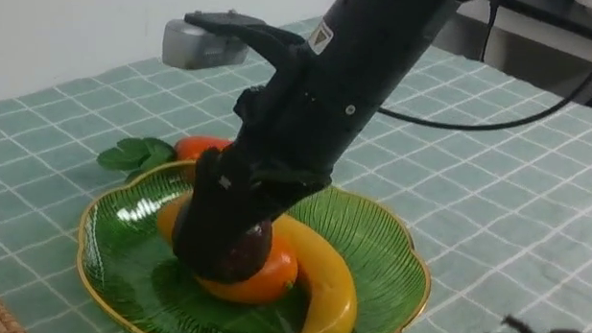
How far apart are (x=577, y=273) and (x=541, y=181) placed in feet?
0.453

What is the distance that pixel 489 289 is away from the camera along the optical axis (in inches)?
25.29

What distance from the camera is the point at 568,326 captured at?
61.7 cm

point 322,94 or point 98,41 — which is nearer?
point 322,94

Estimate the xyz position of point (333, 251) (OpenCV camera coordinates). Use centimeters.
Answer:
(2.5, 5.8, 59.6)

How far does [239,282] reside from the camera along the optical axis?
1.815ft

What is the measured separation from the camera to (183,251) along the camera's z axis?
0.545 meters

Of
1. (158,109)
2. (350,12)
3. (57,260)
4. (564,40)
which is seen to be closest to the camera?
(350,12)

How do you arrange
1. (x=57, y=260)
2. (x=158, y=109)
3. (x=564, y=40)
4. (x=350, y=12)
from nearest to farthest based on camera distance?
(x=350, y=12) → (x=57, y=260) → (x=158, y=109) → (x=564, y=40)

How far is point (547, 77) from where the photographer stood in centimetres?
124.0

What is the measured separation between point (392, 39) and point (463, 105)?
0.474 m

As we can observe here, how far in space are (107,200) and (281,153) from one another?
18.3cm

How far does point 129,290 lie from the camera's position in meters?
0.573

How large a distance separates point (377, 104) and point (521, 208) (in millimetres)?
305

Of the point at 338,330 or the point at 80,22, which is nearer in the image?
the point at 338,330

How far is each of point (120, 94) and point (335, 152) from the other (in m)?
0.388

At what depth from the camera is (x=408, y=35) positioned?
0.460 metres

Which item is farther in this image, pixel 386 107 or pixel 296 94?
pixel 386 107

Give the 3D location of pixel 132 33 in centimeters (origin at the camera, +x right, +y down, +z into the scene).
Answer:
(-16.9, -13.9, 88.7)

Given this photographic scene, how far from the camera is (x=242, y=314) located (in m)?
0.567

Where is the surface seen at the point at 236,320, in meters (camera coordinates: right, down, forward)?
(-0.039, 0.100, 0.563)

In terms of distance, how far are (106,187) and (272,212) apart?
0.216 meters

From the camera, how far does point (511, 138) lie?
862 millimetres
